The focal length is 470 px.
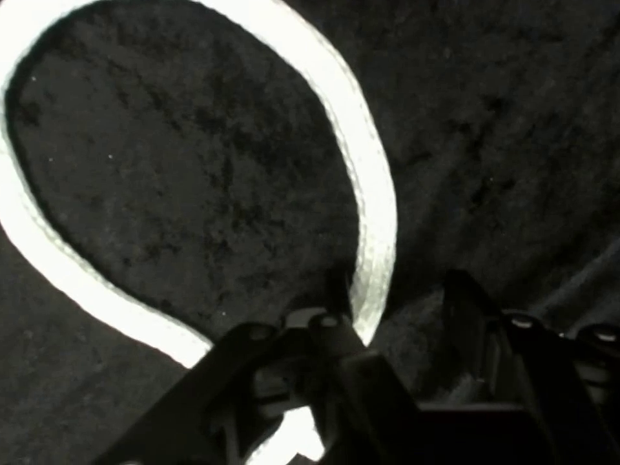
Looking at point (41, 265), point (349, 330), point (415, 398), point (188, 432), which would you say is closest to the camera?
point (188, 432)

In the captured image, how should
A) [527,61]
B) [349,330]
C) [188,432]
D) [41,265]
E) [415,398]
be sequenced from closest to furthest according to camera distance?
[188,432] < [349,330] < [527,61] < [41,265] < [415,398]

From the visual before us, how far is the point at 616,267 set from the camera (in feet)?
0.578

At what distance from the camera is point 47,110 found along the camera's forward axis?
0.170m

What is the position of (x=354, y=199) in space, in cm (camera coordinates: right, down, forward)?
(1.7, -1.2, 17.5)

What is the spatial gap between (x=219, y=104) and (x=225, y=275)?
0.213ft

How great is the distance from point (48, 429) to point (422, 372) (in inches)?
6.63

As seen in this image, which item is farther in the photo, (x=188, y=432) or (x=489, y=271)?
(x=489, y=271)

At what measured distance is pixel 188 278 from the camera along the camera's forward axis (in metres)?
0.188

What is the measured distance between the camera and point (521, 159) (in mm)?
167

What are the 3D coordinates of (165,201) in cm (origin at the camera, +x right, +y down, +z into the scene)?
(-5.4, -1.2, 17.9)

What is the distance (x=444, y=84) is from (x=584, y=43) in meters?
0.046

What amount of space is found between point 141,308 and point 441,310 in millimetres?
119

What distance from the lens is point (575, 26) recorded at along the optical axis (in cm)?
15.3

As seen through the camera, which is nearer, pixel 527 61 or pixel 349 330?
pixel 349 330

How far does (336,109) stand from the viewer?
0.534ft

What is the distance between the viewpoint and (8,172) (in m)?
0.172

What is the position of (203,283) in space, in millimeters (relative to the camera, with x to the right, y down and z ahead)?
(-42, 20, 188)

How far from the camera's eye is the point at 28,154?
0.175 m

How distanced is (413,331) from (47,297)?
14.9cm

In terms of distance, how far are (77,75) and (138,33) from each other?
27mm

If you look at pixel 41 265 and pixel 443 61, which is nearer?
pixel 443 61

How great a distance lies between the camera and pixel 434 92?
162 mm
